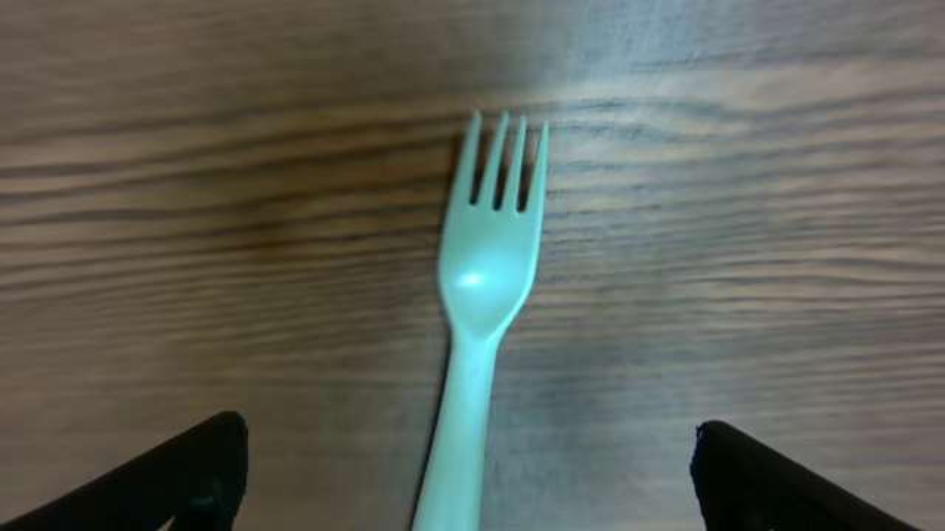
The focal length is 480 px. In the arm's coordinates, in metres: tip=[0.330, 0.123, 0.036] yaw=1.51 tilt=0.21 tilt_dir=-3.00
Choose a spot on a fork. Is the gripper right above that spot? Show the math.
Fork: at (489, 272)
Going straight down, the gripper lands at: (476, 356)
Error right in the image ≈ 0.002 m
Error up in the image ≈ 0.025 m
Image right, in the arm's axes = (cos(yaw), sin(yaw)) = (cos(1.51), sin(1.51)) = (0.061, 0.998)
Image up, in the arm's axes = (-sin(yaw), cos(yaw)) = (-0.998, 0.061)
Move = error right × image right + error up × image up = 0.002 × (0.061, 0.998) + 0.025 × (-0.998, 0.061) = (-0.025, 0.004) m
New position = tip + move = (0.330, 0.123) + (-0.025, 0.004) = (0.305, 0.127) m
Distance to move = √((-0.025)² + 0.004²) = 0.025 m
Lined up (within 0.02 m)? 0.025 ≥ 0.02, so no
